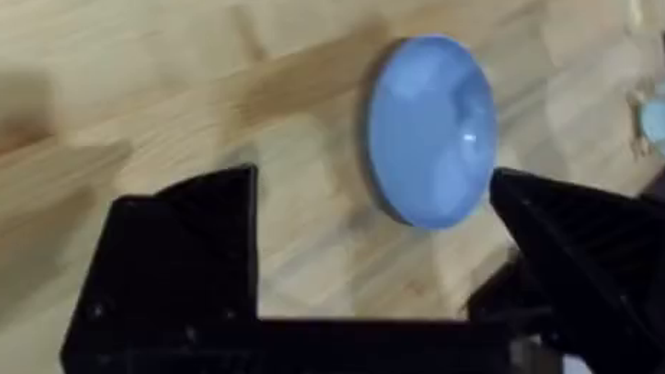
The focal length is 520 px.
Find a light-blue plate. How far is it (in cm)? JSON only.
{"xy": [430, 123], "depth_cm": 50.3}
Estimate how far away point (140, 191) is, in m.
0.340
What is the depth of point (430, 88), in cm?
50.3
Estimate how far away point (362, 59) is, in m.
0.454
